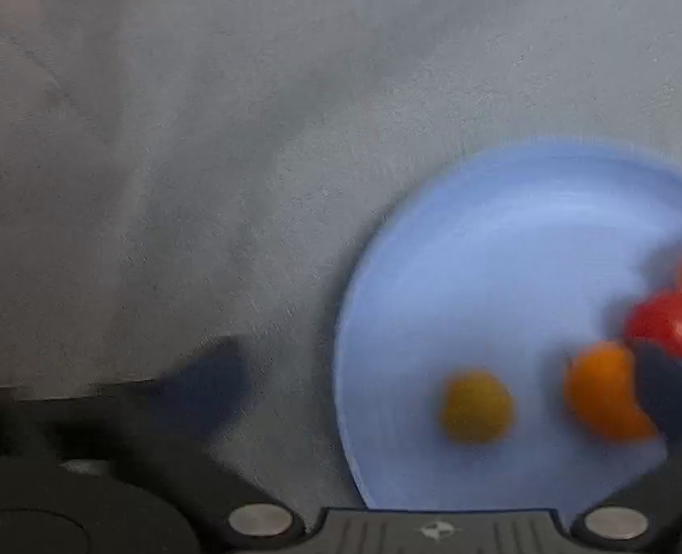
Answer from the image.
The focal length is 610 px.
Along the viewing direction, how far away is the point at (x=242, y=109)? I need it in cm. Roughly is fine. 28 centimetres or so.
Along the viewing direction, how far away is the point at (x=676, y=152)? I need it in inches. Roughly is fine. I'd say 10 inches.
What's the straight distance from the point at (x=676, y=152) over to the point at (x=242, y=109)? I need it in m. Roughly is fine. Approximately 0.21 metres.
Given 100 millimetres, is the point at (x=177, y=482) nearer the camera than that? Yes.
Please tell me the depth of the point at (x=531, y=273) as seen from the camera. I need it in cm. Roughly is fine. The camera is 23 centimetres from the point at (x=531, y=273).
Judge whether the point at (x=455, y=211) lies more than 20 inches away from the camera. No.
